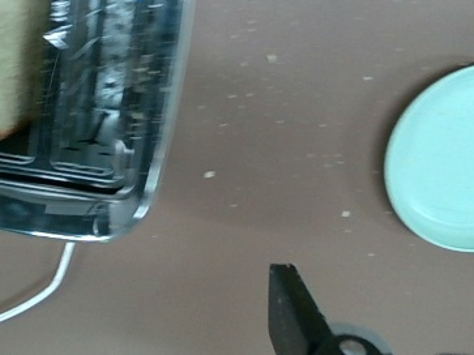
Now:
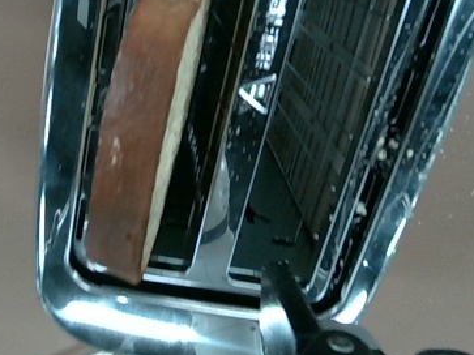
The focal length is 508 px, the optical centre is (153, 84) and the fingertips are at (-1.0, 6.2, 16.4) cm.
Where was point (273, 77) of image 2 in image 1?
[66, 27]
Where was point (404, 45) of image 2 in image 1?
[140, 7]
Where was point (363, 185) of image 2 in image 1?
[127, 99]
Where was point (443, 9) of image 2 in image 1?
out of view
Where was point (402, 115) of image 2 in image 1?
[144, 49]
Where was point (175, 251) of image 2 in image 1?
[22, 151]
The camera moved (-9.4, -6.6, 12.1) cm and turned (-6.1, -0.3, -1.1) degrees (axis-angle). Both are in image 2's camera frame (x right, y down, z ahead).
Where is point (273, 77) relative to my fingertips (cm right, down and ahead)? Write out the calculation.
Same point in image 1: (66, 27)
Lens distortion: small
Corrected for the turn = (66, 27) rotated by (6.1, 0.3, 1.1) degrees = (69, -30)
Shift in x = 69 - 273 = -204 px
Pixels from centre = 69 - 153 = -84 px
Depth = (focal length * move right - pixels from centre * move ahead) / shift = (508 * (-9.4) - (-84) * 12.1) / (-204) = (-4775.2 - (-1016.4)) / (-204) = -3758.8 / (-204) = 18.4 cm
Right of the camera = (x - centre x) * depth / focal length = (273 - 153) * 18.4 / 508 = 4.3 cm
Down from the camera = (y - centre y) * depth / focal length = (77 - 84) * 18.4 / 508 = -0.3 cm
Offset = (right, down, depth) - fingertips = (4.3, -0.3, 18.4) - (-1.0, 6.2, 16.4) = (5.3, -6.5, 2.0) cm
If I closed now, would that point be between the fingertips? no
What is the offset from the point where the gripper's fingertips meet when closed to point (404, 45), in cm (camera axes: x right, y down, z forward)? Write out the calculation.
Same point in image 1: (140, 7)
Lens distortion: small
Corrected for the turn = (140, 7) rotated by (6.1, 0.3, 1.1) degrees = (144, -50)
Shift in x = 144 - 404 = -260 px
Pixels from centre = 144 - 153 = -9 px
Depth = (focal length * move right - pixels from centre * move ahead) / shift = (508 * (-9.4) - (-9) * 12.1) / (-260) = (-4775.2 - (-108.9)) / (-260) = -4666.3 / (-260) = 17.9 cm
Right of the camera = (x - centre x) * depth / focal length = (404 - 153) * 17.9 / 508 = 8.8 cm
Down from the camera = (y - centre y) * depth / focal length = (45 - 84) * 17.9 / 508 = -1.4 cm
Offset = (right, down, depth) - fingertips = (8.8, -1.4, 17.9) - (-1.0, 6.2, 16.4) = (9.8, -7.6, 1.5) cm
If I closed now, would that point be between the fingertips? no
